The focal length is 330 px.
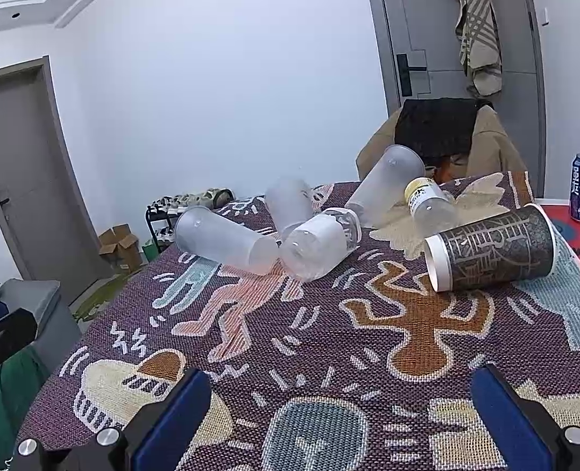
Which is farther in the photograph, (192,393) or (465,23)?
(465,23)

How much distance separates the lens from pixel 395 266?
1.335ft

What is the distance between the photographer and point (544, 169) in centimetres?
146.4

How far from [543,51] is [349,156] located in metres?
1.302

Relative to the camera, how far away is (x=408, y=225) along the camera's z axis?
0.505 metres

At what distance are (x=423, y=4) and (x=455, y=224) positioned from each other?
1594 millimetres

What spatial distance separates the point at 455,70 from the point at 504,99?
308mm

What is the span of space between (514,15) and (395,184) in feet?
5.283

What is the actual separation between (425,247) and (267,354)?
208mm

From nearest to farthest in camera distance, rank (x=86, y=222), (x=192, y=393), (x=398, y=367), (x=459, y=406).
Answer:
(x=192, y=393)
(x=459, y=406)
(x=398, y=367)
(x=86, y=222)

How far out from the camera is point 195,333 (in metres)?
0.376

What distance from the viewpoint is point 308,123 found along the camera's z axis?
1840mm

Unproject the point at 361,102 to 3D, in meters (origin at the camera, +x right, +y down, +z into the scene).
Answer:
(0.368, -0.744, 1.692)

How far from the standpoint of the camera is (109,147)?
91.69 inches

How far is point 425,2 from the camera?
4.339 feet

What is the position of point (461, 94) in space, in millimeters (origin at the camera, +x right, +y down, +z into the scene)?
(880, -789, 1482)

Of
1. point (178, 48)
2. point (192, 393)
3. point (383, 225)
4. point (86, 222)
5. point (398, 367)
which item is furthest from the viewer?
point (86, 222)

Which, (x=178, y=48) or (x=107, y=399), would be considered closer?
(x=107, y=399)

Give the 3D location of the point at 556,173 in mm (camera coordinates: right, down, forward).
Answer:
(1389, -385, 1316)

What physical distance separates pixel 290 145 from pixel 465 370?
182.7 cm

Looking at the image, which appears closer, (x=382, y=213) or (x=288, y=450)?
(x=288, y=450)

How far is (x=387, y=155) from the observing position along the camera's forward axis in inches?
22.28

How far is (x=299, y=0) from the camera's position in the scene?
152.6 centimetres
